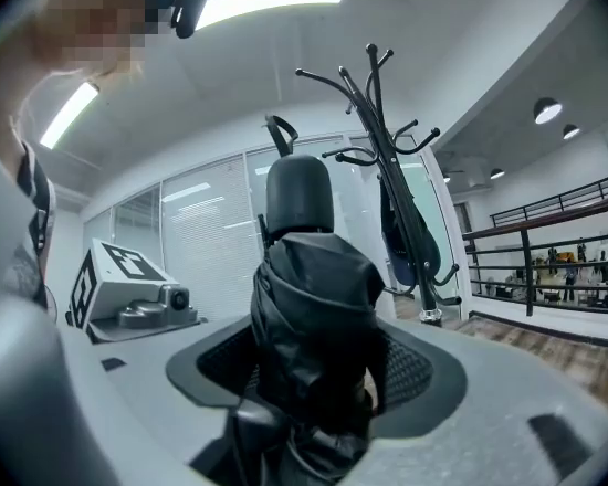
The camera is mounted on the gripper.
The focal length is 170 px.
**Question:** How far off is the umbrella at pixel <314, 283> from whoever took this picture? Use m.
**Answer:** 0.08

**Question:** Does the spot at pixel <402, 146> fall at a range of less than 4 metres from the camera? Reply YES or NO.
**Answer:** YES.

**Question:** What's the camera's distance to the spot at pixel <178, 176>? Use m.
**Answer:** 1.59

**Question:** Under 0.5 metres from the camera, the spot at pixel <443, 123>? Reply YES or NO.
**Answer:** NO.

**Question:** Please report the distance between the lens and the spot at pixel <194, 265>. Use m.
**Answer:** 1.50

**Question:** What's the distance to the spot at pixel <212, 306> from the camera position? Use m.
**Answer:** 1.46

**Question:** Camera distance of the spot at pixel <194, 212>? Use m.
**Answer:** 1.55

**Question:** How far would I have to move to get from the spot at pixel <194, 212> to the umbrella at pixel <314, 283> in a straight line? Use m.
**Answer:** 1.90

